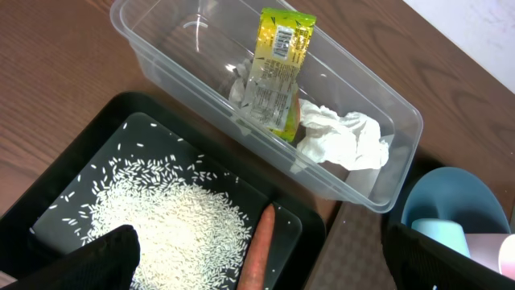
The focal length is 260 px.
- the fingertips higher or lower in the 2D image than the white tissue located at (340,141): Lower.
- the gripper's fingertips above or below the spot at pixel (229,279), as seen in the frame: Above.
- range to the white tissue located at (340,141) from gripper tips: 9.2 inches.
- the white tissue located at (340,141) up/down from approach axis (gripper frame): Down: 2.3 inches.
